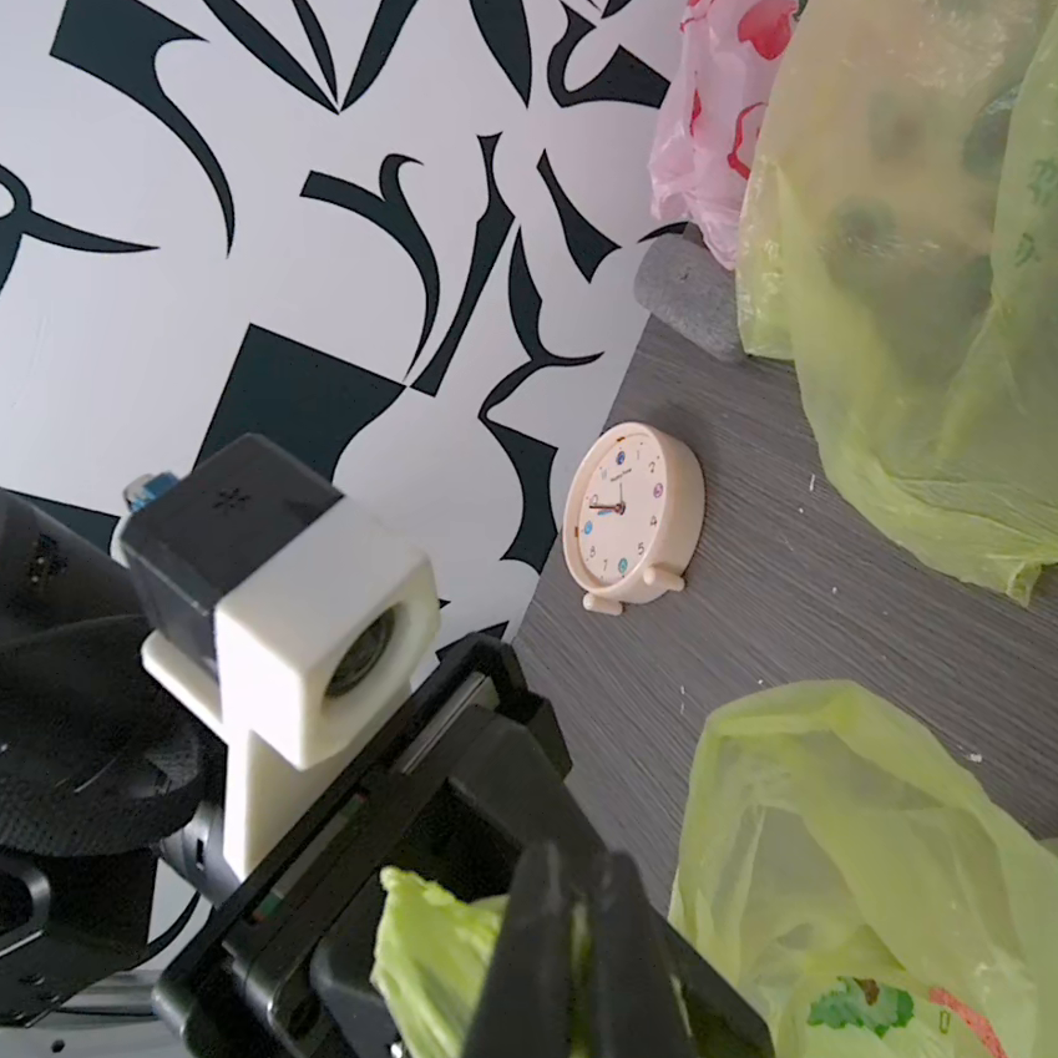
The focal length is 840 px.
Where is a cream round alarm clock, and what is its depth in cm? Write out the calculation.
Pixel: (637, 497)
Edges: (603, 613), (659, 432)
Size in pixels = sqrt((659 - 603)^2 + (613 - 432)^2) = 189 px
True size: about 13.2 cm
Depth = focal length * true size / size in pixels = 840 * 13.2 / 189 = 58.7 cm
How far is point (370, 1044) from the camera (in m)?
0.162
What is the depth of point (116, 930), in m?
0.244
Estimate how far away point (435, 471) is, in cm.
74.2
